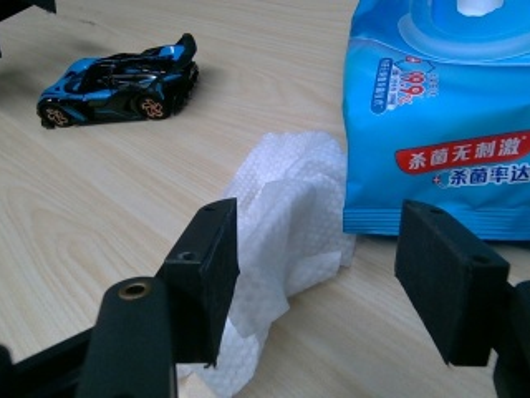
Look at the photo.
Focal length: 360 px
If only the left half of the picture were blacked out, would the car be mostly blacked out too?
yes
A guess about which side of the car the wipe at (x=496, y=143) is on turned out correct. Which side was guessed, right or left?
right
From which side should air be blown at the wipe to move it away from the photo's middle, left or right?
left
